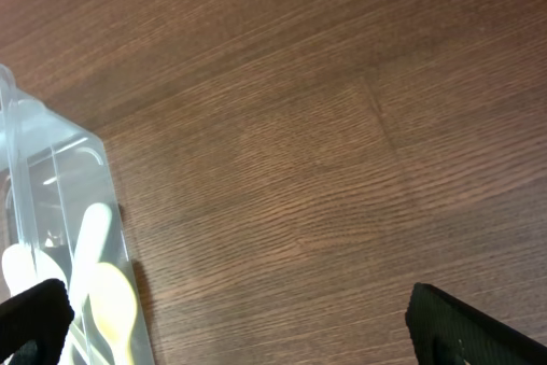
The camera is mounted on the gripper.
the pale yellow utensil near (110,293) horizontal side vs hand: left
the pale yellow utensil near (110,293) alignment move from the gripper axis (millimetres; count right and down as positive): [-87, 103]
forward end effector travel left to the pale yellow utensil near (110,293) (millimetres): 107
